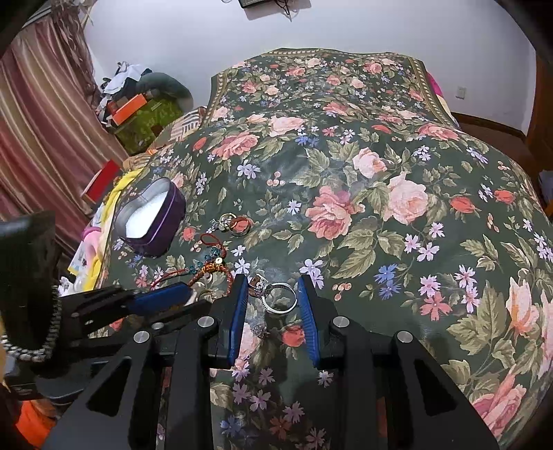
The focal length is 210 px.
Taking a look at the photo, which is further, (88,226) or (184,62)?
(184,62)

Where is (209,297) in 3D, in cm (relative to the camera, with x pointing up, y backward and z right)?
(-5.7, -16.7, -5.0)

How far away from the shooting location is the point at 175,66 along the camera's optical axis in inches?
45.50

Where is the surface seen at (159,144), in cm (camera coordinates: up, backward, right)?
(44.1, -95.4, -57.9)

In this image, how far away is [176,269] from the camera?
192 millimetres

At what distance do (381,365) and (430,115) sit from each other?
58.5 centimetres

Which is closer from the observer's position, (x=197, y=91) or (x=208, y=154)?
(x=208, y=154)

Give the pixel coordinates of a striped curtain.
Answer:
(35, 121)

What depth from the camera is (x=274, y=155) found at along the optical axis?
216 millimetres

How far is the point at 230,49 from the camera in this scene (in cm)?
104.1

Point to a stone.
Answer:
[281,298]

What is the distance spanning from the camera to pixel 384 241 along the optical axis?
0.131 m

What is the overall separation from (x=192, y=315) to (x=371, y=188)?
177 millimetres

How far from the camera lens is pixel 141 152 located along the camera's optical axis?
4.687 feet

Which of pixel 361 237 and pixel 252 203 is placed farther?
pixel 252 203

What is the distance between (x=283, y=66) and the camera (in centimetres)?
54.9

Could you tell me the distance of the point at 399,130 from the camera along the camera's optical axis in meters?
0.205

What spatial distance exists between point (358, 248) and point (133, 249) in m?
0.241

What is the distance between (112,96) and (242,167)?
1.665m
